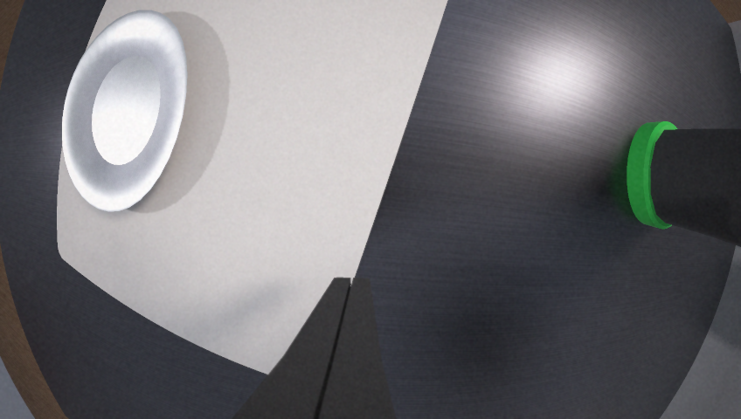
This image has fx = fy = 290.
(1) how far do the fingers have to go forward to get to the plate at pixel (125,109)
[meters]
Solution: Roughly 0.037 metres ahead of the tips.
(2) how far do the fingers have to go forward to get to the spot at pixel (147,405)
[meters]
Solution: Roughly 0.034 metres ahead of the tips.
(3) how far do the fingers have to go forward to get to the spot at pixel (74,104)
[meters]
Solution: Roughly 0.026 metres ahead of the tips.
